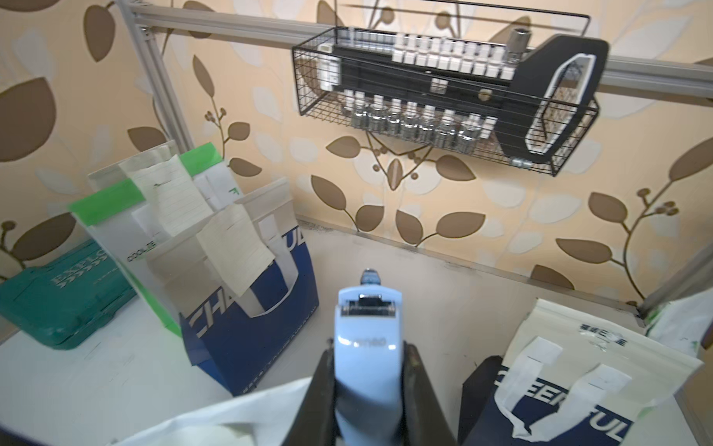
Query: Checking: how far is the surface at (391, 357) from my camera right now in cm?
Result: 8.7
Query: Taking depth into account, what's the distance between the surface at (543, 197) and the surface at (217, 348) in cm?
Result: 62.5
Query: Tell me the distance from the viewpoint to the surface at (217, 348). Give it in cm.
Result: 34.7
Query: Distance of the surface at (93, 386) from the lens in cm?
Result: 43.6
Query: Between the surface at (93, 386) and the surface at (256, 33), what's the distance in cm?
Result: 61.8
